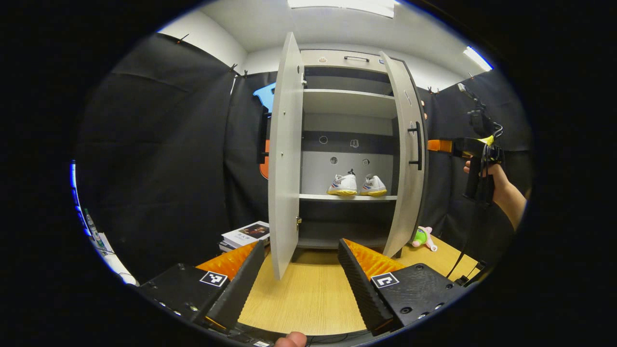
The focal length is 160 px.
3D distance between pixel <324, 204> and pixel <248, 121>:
77.5 centimeters.
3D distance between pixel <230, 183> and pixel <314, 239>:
68.2 centimeters.
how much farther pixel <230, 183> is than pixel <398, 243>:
52.7 centimeters.
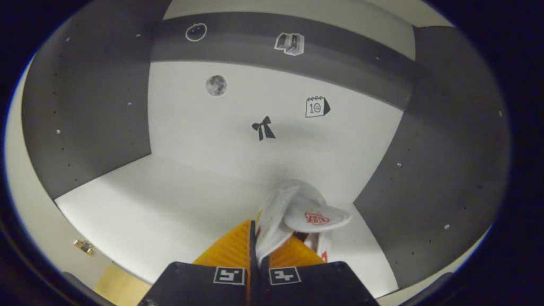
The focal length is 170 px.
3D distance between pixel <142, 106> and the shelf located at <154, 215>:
24.8 centimeters.
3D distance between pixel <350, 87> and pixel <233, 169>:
27.5 centimeters.
